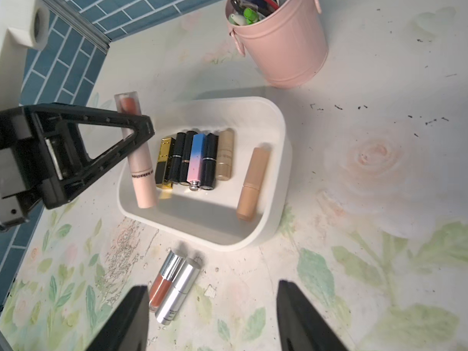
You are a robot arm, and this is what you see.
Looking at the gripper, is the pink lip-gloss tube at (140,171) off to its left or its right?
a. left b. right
a.
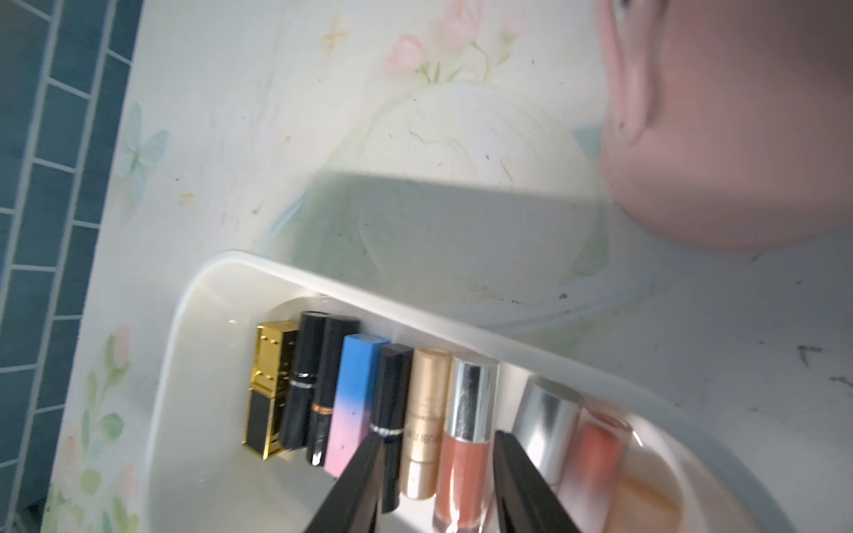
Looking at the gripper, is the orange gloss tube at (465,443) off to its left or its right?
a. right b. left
a.
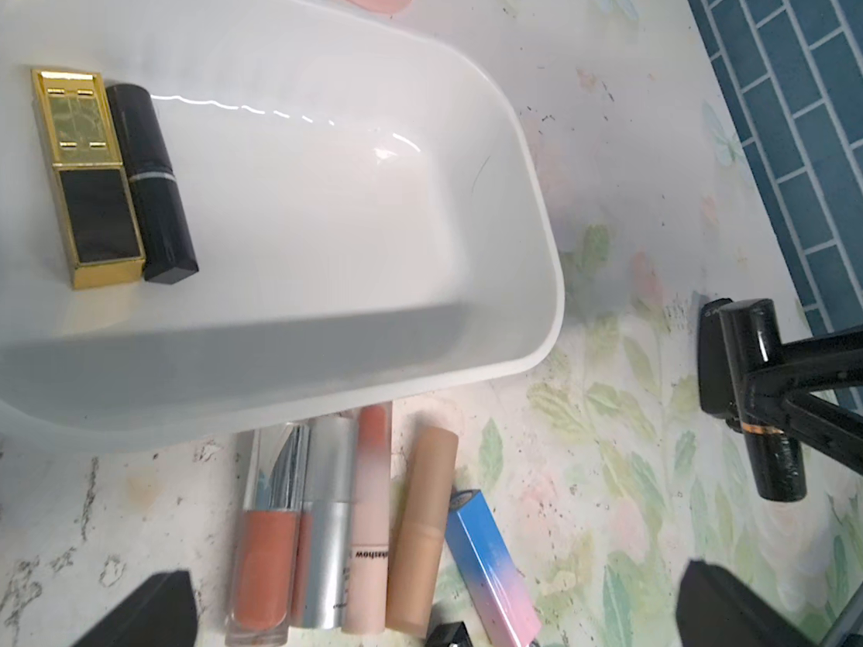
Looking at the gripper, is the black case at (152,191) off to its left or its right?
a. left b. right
a.
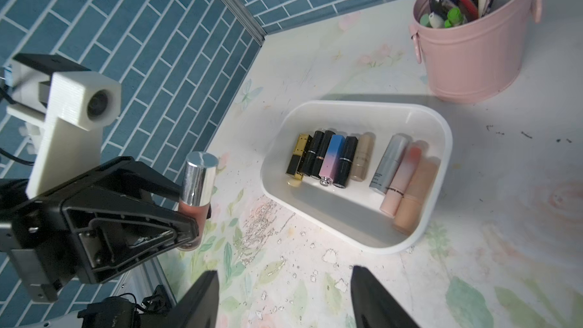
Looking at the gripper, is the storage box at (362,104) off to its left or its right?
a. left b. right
b.
